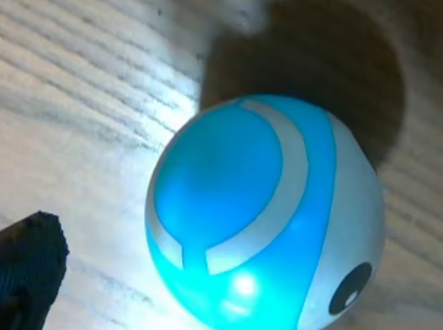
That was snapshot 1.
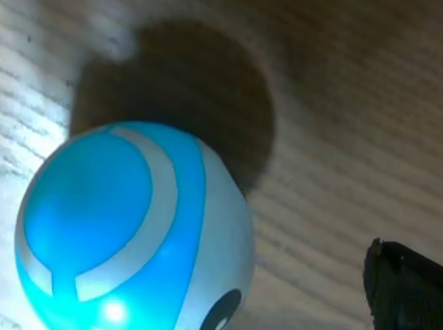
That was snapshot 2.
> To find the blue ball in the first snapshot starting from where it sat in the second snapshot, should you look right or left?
right
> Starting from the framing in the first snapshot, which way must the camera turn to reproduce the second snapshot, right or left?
right
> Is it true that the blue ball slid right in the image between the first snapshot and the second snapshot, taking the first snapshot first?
no
